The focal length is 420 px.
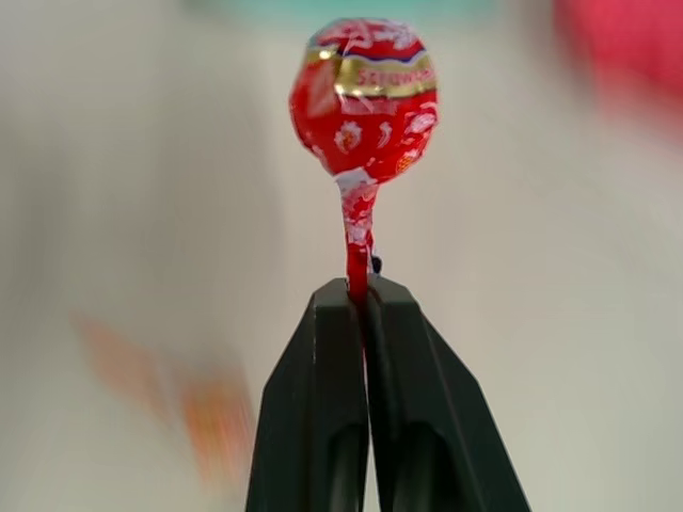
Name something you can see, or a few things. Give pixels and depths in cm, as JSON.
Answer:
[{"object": "red lollipop", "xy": [365, 95], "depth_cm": 8.1}]

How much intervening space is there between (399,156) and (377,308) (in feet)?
0.103

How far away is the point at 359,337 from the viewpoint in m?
0.071

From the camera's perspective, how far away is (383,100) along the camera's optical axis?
0.081m

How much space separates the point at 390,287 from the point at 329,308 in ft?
0.050

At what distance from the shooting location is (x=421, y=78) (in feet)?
0.276

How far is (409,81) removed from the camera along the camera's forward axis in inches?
3.27

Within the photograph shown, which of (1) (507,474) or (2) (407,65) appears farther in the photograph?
(2) (407,65)

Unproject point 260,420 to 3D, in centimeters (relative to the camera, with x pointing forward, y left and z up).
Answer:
(6.3, 1.1, -2.5)

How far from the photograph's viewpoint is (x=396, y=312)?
0.075m

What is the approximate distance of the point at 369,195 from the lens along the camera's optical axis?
8.8 centimetres

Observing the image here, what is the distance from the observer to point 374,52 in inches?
3.21

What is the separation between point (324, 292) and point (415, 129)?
38 mm

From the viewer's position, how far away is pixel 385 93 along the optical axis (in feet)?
0.267

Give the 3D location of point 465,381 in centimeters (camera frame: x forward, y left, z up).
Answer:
(6.6, -2.1, -2.0)

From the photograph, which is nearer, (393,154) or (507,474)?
(507,474)

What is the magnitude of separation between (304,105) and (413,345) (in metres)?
0.052
